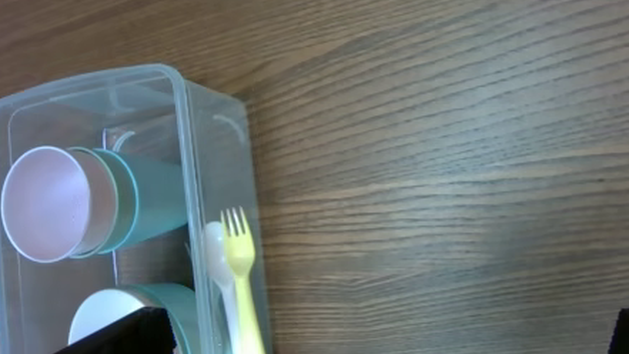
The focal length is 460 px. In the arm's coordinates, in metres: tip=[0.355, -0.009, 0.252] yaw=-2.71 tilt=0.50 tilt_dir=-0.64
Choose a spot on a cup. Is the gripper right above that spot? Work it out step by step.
Cup: pixel (57, 197)
Where the gripper would land: (475, 215)
Error right in the image ~ -0.257 m
Error up in the image ~ 0.014 m
Image right, in the arm's axes = (cos(yaw), sin(yaw)) = (cos(-2.71), sin(-2.71)) = (-0.908, -0.418)
Image up, in the arm's axes = (-sin(yaw), cos(yaw)) = (0.418, -0.908)
Move = error right * image right + error up * image up = -0.257 * (-0.908, -0.418) + 0.014 * (0.418, -0.908) = (0.239, 0.095) m
Target = tip + move = (0.355, -0.009) + (0.239, 0.095) = (0.594, 0.086) m
Distance to move = sqrt(0.239**2 + 0.095**2) = 0.257 m
Lined up (within 0.02 m)? 0.257 >= 0.02, so no
